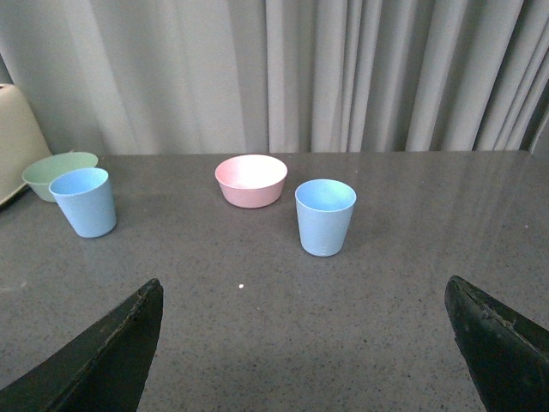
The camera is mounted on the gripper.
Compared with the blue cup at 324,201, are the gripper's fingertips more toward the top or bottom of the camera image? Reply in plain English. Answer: The gripper's fingertips are nearer the bottom of the camera image than the blue cup at 324,201.
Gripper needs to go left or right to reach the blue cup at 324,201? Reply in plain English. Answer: Horizontally, the blue cup at 324,201 is offset from the gripper to the right.
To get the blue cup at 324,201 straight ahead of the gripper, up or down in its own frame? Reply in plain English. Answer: To aim directly at the blue cup at 324,201, the end effector must shift, in its own frame, down.
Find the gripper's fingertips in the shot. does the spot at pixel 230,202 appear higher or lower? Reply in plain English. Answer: In the shot, the spot at pixel 230,202 appears higher than the gripper's fingertips.
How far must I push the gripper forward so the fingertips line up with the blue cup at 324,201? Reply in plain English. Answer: To be level with the blue cup at 324,201, the gripper must still advance 0.341 metres.
